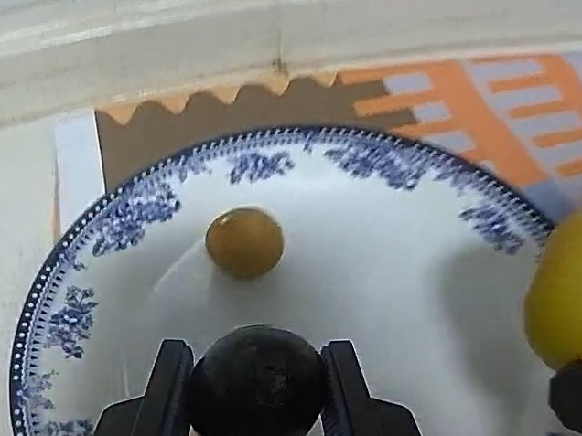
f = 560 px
1. In a vertically flipped version of this photo, is the blue-rimmed white plate located at 411,255 on the left or right?
Right
2. Counting pixel columns from the left edge, does the blue-rimmed white plate located at 411,255 come after the middle column?
Yes
